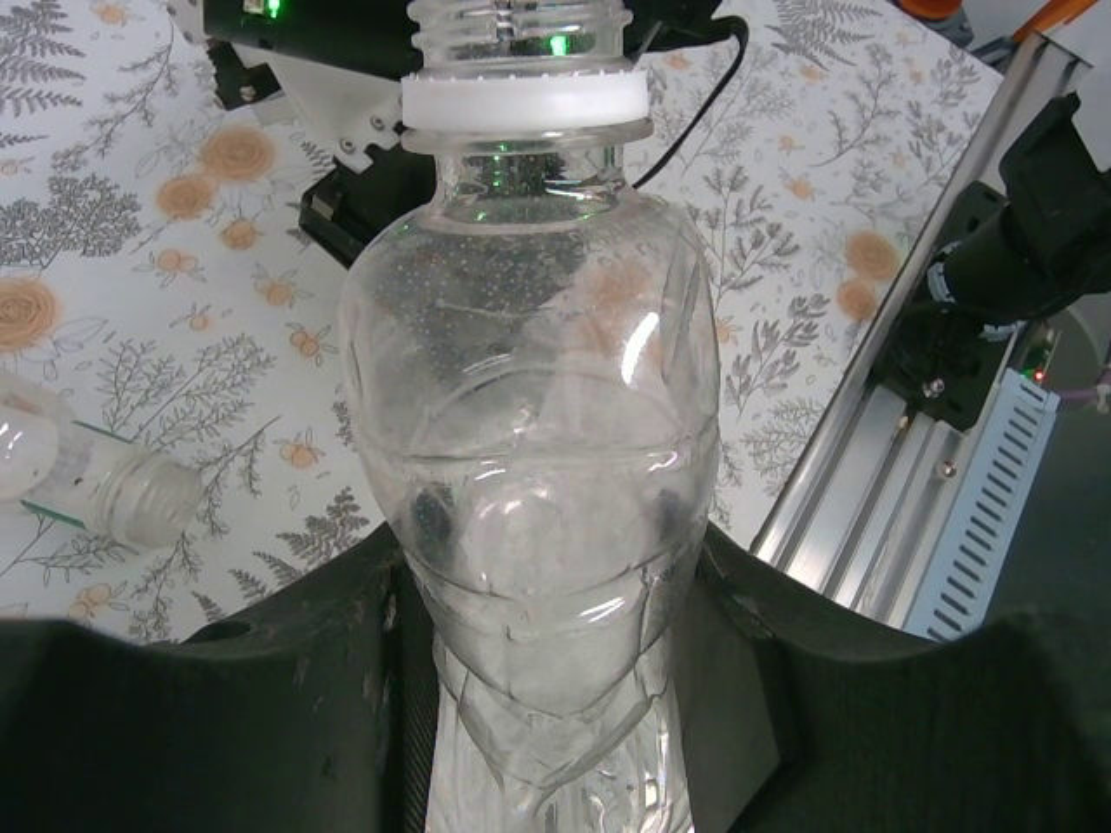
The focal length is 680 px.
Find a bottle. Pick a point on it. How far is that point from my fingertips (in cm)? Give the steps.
Where the fingertips would meet: pixel (554, 503), depth ≈ 14.9 cm
Bottle: pixel (72, 472), depth ≈ 27.1 cm
Forward = object depth - fingertip depth = 27.1 - 14.9 = 12.2 cm
Right of the fingertips ≈ -19.4 cm
Down from the fingertips ≈ 0.3 cm
Total distance = √(forward² + right² + down²) = √(12.2² + (-19.4)² + 0.3²) = 22.9 cm
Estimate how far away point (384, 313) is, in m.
0.08
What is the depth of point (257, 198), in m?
0.39
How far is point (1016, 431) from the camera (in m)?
0.43
